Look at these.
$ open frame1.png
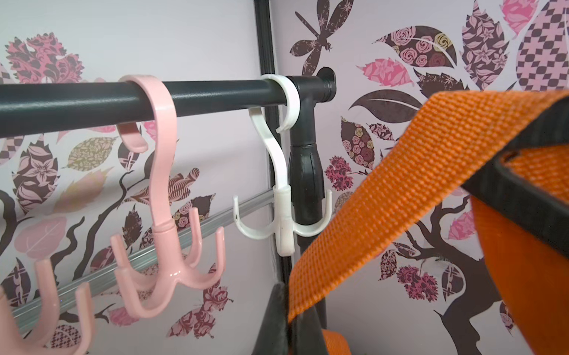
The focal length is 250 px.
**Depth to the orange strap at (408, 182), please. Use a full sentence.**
The camera sees the orange strap at (408, 182) at a depth of 7.5 cm.

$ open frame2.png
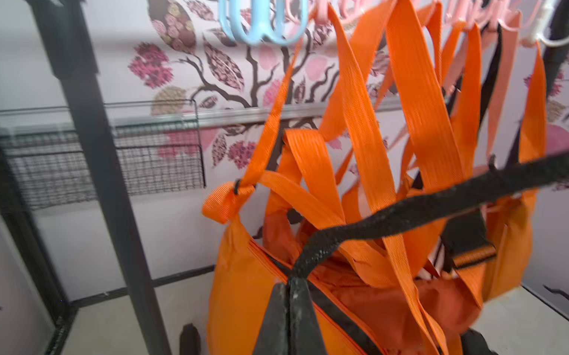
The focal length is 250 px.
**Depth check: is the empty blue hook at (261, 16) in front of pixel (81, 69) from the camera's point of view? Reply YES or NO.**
NO

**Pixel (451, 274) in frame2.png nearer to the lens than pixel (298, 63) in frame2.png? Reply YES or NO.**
YES

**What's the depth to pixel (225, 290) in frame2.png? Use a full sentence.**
Pixel (225, 290) in frame2.png lies at roughly 30.5 cm from the camera.

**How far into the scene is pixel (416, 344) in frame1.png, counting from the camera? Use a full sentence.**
The estimated depth of pixel (416, 344) in frame1.png from the camera is 65.1 cm.

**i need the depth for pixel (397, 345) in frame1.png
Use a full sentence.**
From where the picture was taken, pixel (397, 345) in frame1.png is about 68.7 cm away.

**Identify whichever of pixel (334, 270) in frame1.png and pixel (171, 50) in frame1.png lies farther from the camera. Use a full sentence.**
Of pixel (334, 270) in frame1.png and pixel (171, 50) in frame1.png, the more distant from the viewpoint is pixel (171, 50) in frame1.png.

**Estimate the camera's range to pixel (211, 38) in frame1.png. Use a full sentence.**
The picture puts pixel (211, 38) in frame1.png at a depth of 58.6 cm.

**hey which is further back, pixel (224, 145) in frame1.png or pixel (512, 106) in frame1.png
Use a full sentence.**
Comparing how far pixel (224, 145) in frame1.png and pixel (512, 106) in frame1.png are from the camera, the farther is pixel (224, 145) in frame1.png.

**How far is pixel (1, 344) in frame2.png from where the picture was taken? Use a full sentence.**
The scene depth at pixel (1, 344) in frame2.png is 47.9 cm.

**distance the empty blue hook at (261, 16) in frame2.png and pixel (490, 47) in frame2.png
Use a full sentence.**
The distance of the empty blue hook at (261, 16) in frame2.png from pixel (490, 47) in frame2.png is about 30.8 cm.

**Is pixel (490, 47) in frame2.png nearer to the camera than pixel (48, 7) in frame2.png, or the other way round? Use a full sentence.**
Of pixel (48, 7) in frame2.png and pixel (490, 47) in frame2.png, the camera is closer to pixel (48, 7) in frame2.png.

